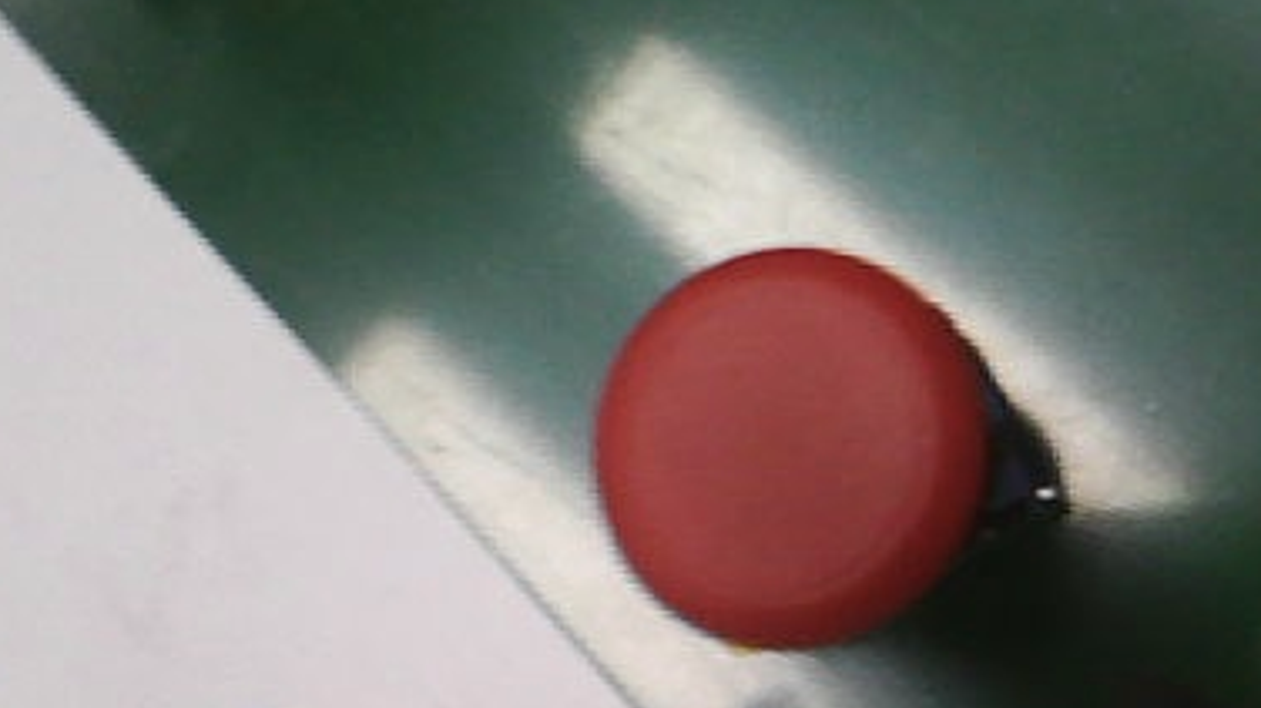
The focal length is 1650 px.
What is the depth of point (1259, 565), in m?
0.212
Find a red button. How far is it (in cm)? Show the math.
Location: (793, 434)
Edge pixels: (793, 249), (793, 645)
Apparent size = 645 - 249 = 396 px
Actual size ≈ 3.1 cm
Depth = focal length × actual size / apparent size = 1650 × 3.1 / 396 = 12.9 cm
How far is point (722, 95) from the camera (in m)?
0.241
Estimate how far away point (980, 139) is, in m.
0.230
